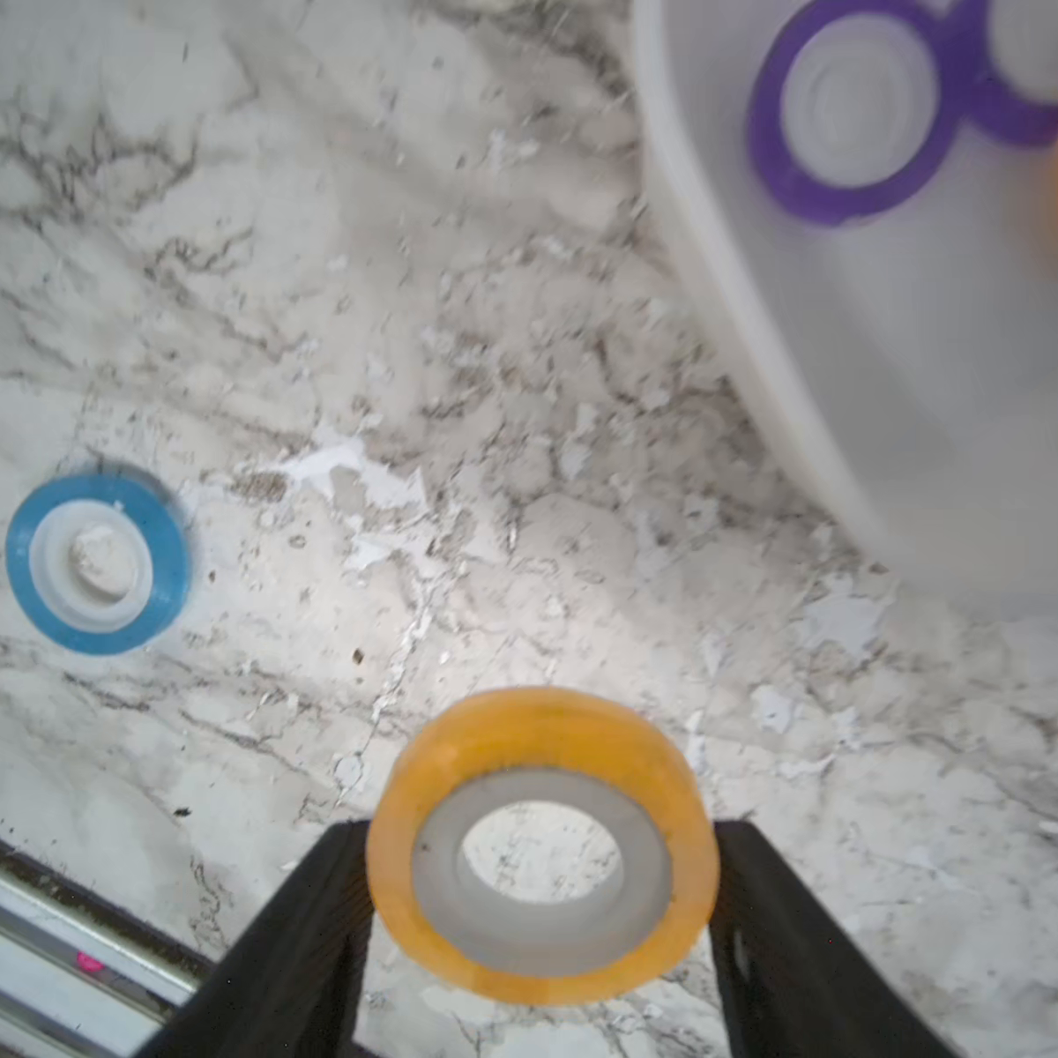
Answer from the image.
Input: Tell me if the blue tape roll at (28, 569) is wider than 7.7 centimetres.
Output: no
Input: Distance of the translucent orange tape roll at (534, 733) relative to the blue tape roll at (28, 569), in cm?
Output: 19.0 centimetres
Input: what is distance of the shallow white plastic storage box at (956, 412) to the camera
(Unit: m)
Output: 0.173 metres
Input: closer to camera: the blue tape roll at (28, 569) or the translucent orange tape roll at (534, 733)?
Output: the translucent orange tape roll
